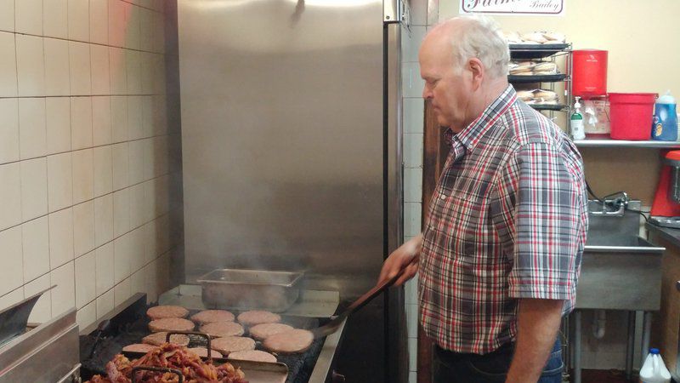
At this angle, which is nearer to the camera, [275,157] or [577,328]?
[275,157]

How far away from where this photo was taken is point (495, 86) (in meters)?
2.00

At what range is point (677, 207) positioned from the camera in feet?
14.0

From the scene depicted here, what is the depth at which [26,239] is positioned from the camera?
79.8 inches

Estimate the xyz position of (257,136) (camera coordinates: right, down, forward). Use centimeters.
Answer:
(-34, -22, 296)

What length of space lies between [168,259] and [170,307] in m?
0.47

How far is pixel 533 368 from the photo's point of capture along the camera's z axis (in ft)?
5.82

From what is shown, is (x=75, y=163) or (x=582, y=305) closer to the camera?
(x=75, y=163)

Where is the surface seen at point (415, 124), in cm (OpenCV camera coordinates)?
(42, -37, 403)

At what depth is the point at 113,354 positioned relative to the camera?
85.7 inches

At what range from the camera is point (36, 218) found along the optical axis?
208cm

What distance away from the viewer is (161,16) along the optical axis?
9.73ft

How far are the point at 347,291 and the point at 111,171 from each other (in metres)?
1.07

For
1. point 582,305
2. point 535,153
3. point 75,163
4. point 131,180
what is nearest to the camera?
point 535,153

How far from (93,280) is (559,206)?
5.08 feet

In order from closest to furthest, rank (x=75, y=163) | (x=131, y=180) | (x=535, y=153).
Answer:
(x=535, y=153), (x=75, y=163), (x=131, y=180)

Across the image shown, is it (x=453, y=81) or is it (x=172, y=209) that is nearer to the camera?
(x=453, y=81)

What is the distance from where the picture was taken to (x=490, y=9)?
4.16 meters

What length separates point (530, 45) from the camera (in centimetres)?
392

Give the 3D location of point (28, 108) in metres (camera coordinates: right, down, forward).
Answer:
(-0.86, -0.23, 2.01)

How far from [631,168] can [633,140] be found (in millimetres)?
260

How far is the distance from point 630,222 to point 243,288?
8.41 ft

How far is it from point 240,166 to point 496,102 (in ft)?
4.33
